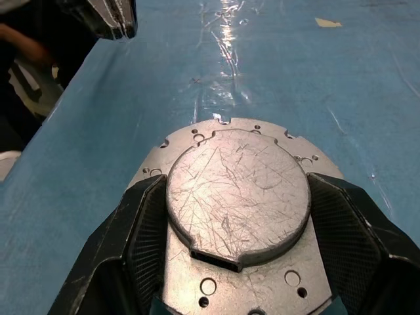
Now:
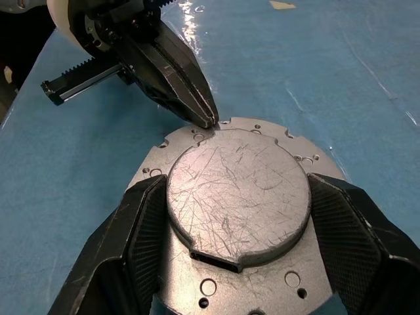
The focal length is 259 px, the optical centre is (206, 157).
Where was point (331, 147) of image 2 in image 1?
[373, 175]
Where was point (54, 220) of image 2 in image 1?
[84, 215]
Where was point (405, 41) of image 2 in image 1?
out of view
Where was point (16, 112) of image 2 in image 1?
[59, 107]
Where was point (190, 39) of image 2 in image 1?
[230, 50]
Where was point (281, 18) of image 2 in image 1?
[326, 35]
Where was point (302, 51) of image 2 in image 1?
[346, 71]
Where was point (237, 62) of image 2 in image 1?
[277, 77]
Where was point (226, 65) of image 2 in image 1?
[265, 79]
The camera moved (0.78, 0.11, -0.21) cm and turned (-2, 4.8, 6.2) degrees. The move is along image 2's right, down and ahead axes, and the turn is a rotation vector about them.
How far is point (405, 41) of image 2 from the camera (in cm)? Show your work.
Same point in image 1: out of view, so can't triangulate
Depth by eye ~ 24.0 cm
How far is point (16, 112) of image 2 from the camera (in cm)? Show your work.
Same point in image 1: (59, 107)
Lens distortion: small
With the camera's turn undone = (59, 107) rotated by (2, -4.8, -6.2) degrees = (22, 113)
Shift in x = 22 - 16 = 6 px, too small to triangulate
Depth by eye ~ 21.8 cm
